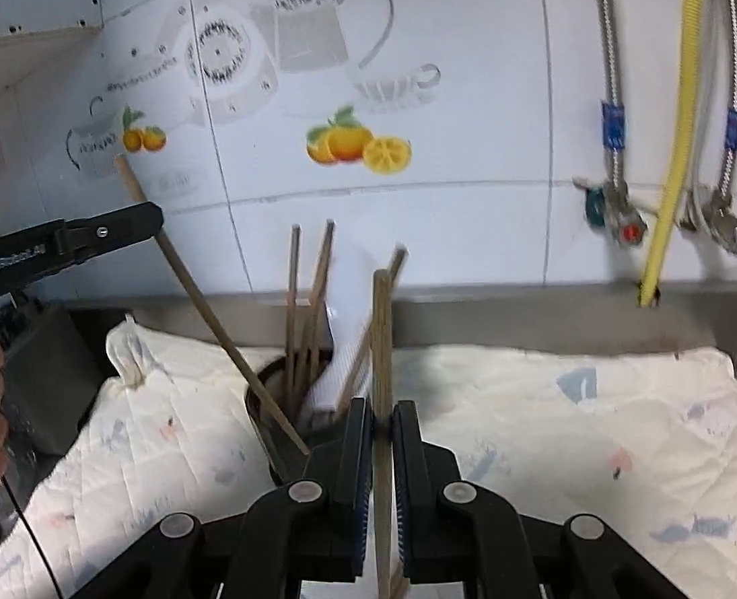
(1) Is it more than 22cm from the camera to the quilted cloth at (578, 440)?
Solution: Yes.
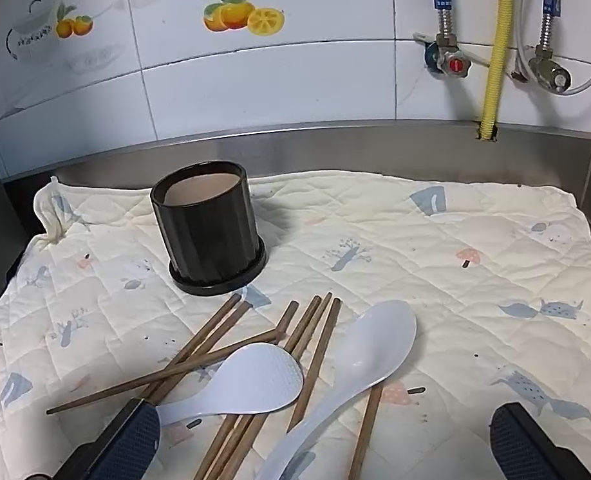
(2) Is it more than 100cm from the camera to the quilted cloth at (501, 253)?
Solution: No.
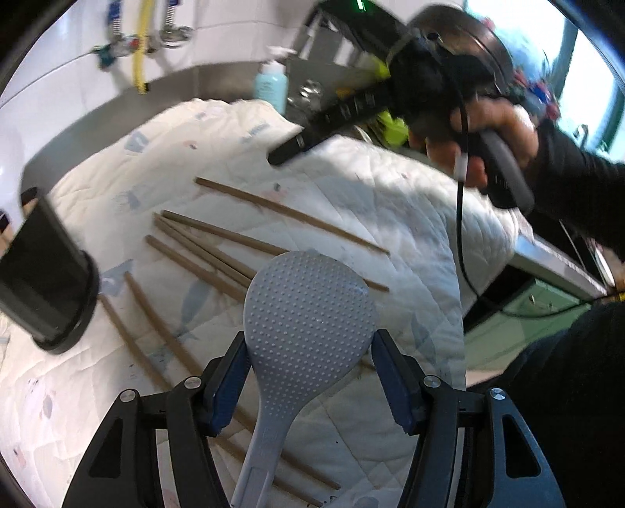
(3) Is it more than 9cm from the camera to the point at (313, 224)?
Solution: Yes.
